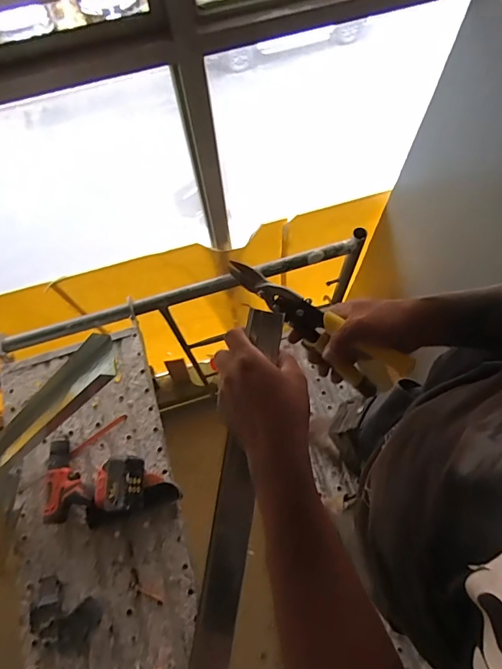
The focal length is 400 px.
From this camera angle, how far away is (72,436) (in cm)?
101.6

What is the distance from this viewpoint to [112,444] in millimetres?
1002

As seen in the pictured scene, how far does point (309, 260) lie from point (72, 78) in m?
0.716

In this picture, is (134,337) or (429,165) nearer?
(134,337)

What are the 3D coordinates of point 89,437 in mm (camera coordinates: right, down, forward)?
(-404, 258, 1013)

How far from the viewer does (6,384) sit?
1.080 metres

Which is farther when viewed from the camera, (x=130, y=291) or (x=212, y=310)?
(x=212, y=310)

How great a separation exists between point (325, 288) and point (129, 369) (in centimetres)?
82.1

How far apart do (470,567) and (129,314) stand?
1046 mm

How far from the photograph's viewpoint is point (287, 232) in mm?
1469

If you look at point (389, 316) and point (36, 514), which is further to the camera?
point (36, 514)

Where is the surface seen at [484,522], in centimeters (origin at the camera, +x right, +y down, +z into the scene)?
(15.4, 12.4, 26.7)

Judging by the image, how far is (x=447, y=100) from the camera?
109.5 centimetres

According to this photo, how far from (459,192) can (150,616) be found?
1.474 metres

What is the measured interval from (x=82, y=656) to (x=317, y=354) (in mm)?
856

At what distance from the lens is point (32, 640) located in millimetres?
856

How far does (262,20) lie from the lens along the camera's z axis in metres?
0.757

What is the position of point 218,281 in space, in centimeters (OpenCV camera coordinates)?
(-9.6, -15.6, 119.0)

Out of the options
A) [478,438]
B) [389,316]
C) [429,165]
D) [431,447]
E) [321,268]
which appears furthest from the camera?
[321,268]

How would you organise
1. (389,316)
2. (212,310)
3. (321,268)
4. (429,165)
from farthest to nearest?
1. (212,310)
2. (321,268)
3. (429,165)
4. (389,316)

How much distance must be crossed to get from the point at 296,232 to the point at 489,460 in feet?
4.211

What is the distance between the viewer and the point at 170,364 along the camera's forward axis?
2.389 meters

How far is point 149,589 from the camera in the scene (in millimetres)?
887
